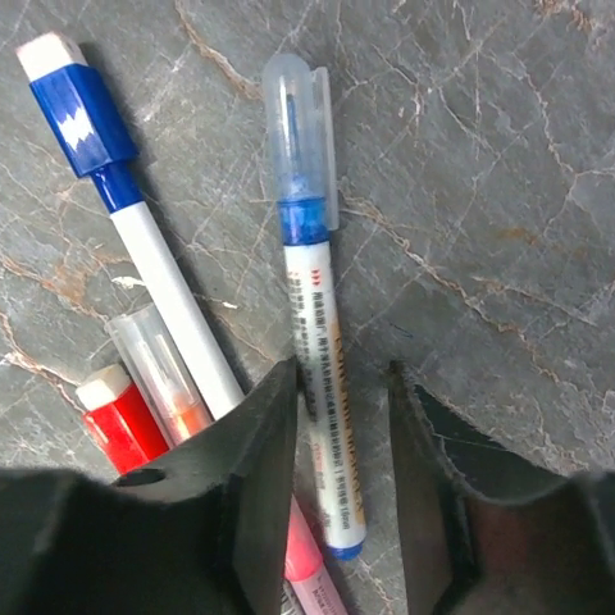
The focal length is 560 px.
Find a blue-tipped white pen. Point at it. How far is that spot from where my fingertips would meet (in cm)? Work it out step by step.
Where the fingertips would meet: at (343, 371), depth ≈ 15.0 cm
Blue-tipped white pen: at (294, 86), depth ≈ 12.6 cm
Forward = object depth − fingertip depth = 12.6 − 15.0 = -2.4 cm
Right of the fingertips ≈ -1.1 cm
Down from the fingertips ≈ -6.8 cm
Distance = √(forward² + right² + down²) = √((-2.4)² + (-1.1)² + (-6.8)²) = 7.3 cm
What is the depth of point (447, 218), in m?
0.142
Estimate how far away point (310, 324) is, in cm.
14.0
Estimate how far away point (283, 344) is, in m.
0.152
